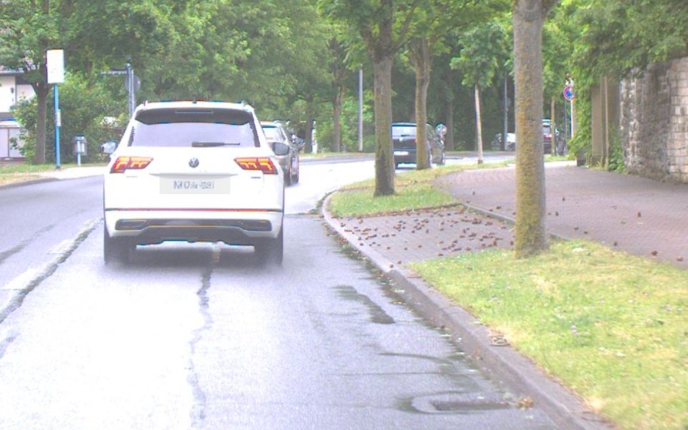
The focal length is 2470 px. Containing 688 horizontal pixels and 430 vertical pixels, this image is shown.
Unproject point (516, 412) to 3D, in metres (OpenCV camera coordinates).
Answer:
(0.92, 1.04, 13.26)

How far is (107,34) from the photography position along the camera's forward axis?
240 ft

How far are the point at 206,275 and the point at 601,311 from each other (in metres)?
7.20

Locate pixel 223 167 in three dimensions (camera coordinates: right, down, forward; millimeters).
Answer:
(-1158, -454, 23779)

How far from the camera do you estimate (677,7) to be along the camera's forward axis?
1517 inches

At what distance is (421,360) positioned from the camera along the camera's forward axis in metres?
15.9

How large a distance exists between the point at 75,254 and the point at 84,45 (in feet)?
153

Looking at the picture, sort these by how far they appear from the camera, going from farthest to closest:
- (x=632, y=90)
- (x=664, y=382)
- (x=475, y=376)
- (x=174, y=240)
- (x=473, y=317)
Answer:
(x=632, y=90) → (x=174, y=240) → (x=473, y=317) → (x=475, y=376) → (x=664, y=382)

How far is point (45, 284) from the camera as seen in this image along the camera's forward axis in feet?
71.7

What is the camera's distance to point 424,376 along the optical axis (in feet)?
48.6

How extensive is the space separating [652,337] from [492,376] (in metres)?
1.19

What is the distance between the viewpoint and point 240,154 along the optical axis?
2383cm

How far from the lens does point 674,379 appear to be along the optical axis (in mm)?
13138

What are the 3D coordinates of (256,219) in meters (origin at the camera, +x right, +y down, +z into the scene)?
(-0.84, 0.05, 23.82)

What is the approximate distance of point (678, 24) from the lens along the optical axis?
38.1m

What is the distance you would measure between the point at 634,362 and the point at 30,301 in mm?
7199

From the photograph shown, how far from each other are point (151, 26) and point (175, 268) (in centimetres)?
4791

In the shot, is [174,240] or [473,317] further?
[174,240]

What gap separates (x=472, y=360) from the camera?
619 inches

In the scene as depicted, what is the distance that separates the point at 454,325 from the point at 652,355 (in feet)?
13.1

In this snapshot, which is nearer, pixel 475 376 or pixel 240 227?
pixel 475 376

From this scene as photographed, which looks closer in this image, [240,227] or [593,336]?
[593,336]

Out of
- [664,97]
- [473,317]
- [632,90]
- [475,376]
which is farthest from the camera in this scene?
[632,90]
